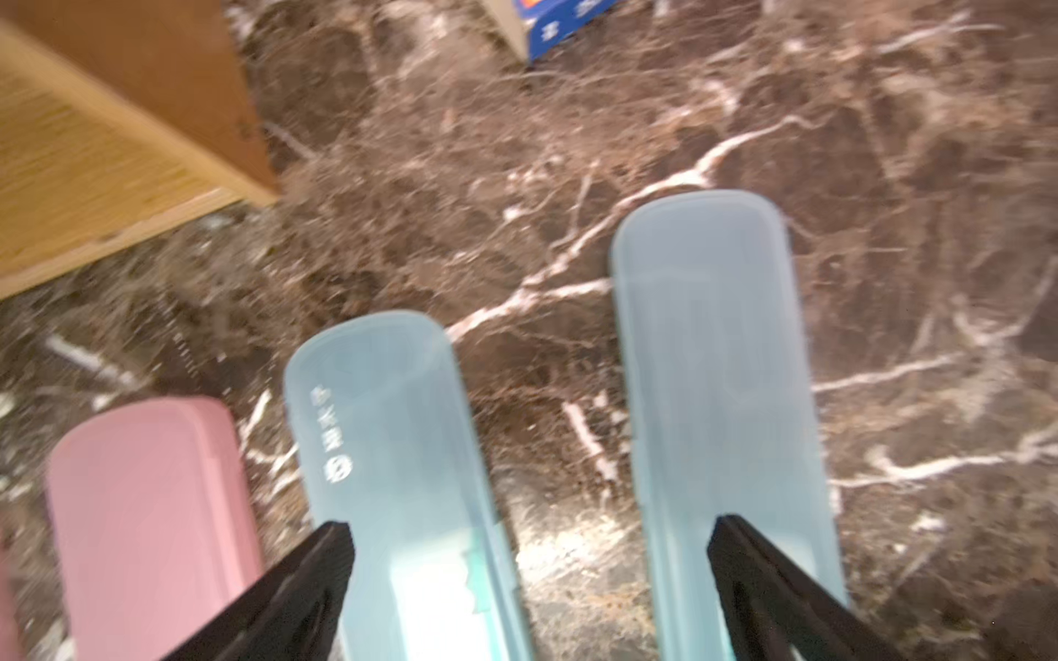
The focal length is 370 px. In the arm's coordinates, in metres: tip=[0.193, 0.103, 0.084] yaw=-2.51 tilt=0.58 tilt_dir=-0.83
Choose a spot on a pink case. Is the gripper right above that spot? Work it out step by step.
Pink case: pixel (149, 497)
Spot straight below the gripper: (547, 470)
Gap right in the image ≈ -0.171 m
Gap up in the image ≈ -0.008 m
Image right, in the arm's axes = (cos(yaw), sin(yaw)) = (cos(-2.51), sin(-2.51)) = (-0.807, -0.590)
Image up, in the arm's axes = (-sin(yaw), cos(yaw)) = (0.590, -0.807)
Move = gap right × image right + gap up × image up = -0.171 × (-0.807, -0.590) + (-0.008) × (0.590, -0.807) = (0.133, 0.107) m
New position = tip + move = (0.193, 0.103) + (0.133, 0.107) = (0.326, 0.210) m
Distance to move = √(0.133² + 0.107²) = 0.171 m
Lined up (within 0.02 m)? 0.171 ≥ 0.02, so no
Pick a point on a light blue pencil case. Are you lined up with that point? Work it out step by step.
Light blue pencil case: pixel (394, 476)
Spot straight below the gripper: (547, 470)
Gap right in the image ≈ -0.072 m
Gap up in the image ≈ -0.003 m
Image right, in the arm's axes = (cos(yaw), sin(yaw)) = (cos(-2.51), sin(-2.51)) = (-0.807, -0.590)
Image up, in the arm's axes = (-sin(yaw), cos(yaw)) = (0.590, -0.807)
Move = gap right × image right + gap up × image up = -0.072 × (-0.807, -0.590) + (-0.003) × (0.590, -0.807) = (0.056, 0.045) m
New position = tip + move = (0.193, 0.103) + (0.056, 0.045) = (0.249, 0.148) m
Distance to move = √(0.056² + 0.045²) = 0.072 m
Lined up (within 0.02 m)? 0.072 ≥ 0.02, so no
